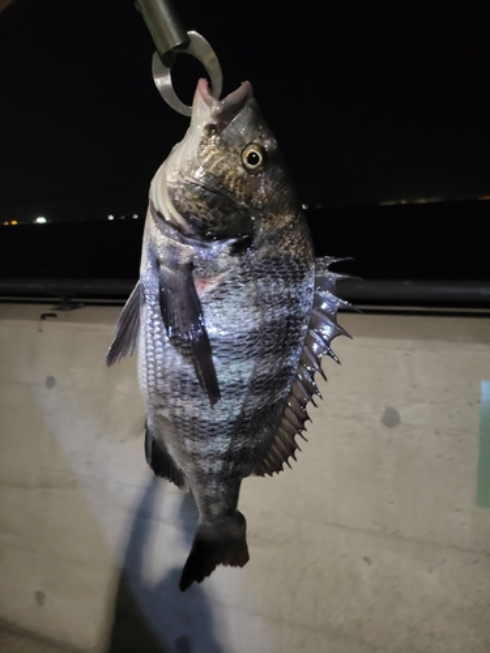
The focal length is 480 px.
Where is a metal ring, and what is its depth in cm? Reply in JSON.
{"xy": [203, 58], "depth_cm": 29.9}
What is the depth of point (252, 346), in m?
0.358
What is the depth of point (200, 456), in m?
0.391
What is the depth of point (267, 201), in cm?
36.0
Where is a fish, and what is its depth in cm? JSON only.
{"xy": [228, 319], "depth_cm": 35.3}
